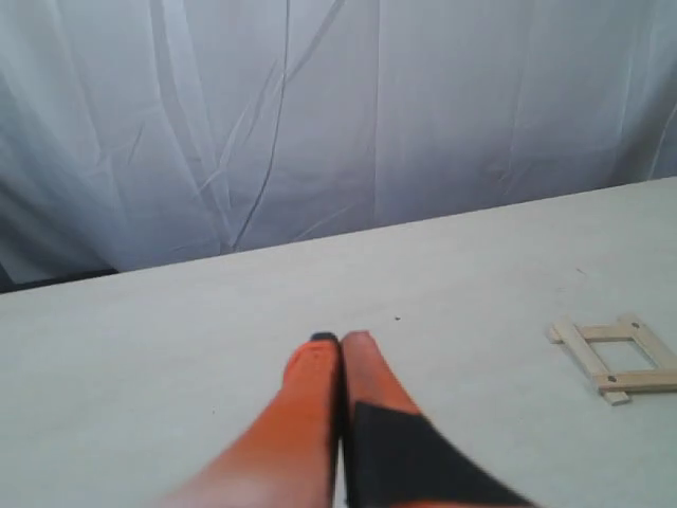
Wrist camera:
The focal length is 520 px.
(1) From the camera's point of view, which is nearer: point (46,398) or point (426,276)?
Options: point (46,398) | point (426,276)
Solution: point (46,398)
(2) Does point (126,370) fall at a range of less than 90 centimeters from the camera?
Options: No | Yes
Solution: Yes
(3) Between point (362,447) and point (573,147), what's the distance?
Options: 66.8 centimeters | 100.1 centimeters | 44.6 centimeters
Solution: 100.1 centimeters
